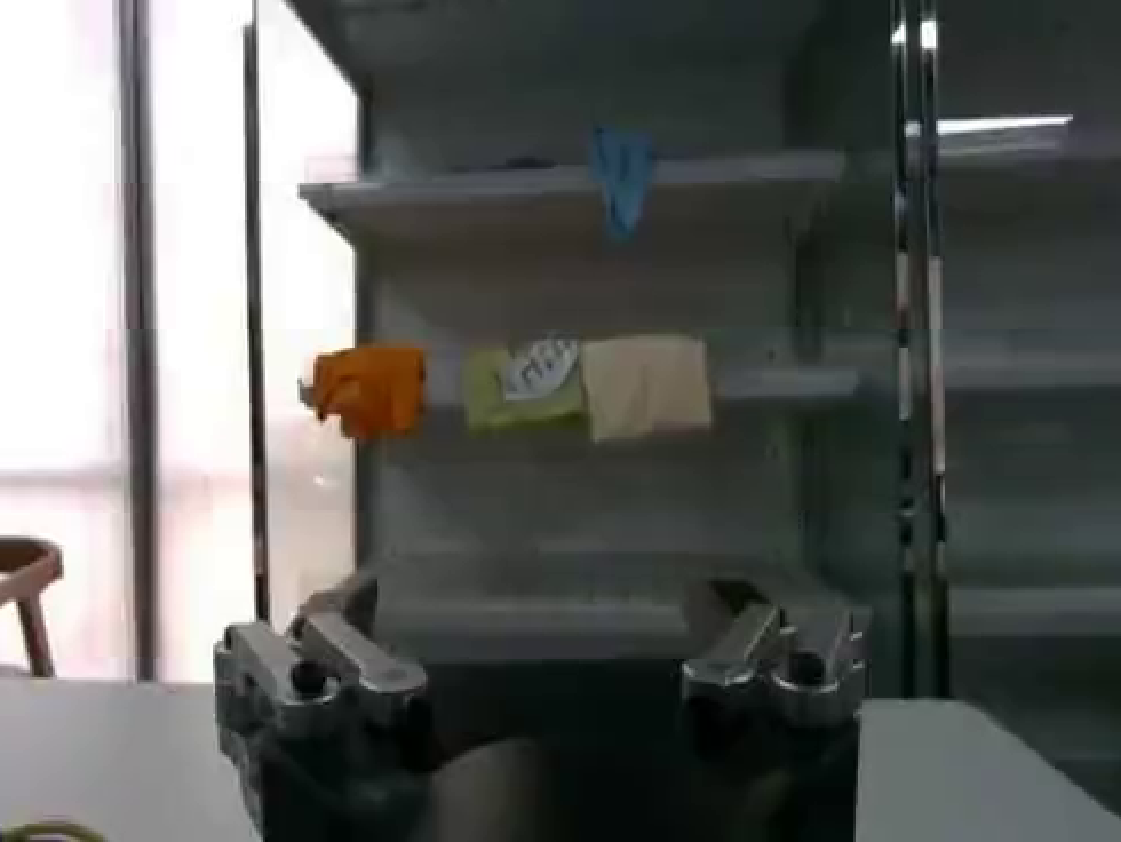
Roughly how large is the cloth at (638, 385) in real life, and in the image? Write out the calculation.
Physical span ≈ 18.9 cm
Edges: (586, 393), (708, 376)
Apparent span = √((708 - 586)² + (393 - 376)²) = 123 px
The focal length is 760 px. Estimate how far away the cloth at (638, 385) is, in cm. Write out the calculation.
Distance = focal length · physical span / apparent span = 760 · 18.9 / 123 = 116.8 cm
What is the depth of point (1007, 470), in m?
1.43
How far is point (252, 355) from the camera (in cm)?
115.4
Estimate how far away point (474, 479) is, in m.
1.58
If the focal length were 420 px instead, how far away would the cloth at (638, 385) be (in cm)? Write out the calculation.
Distance = focal length · physical span / apparent span = 420 · 18.9 / 123 = 64.5 cm
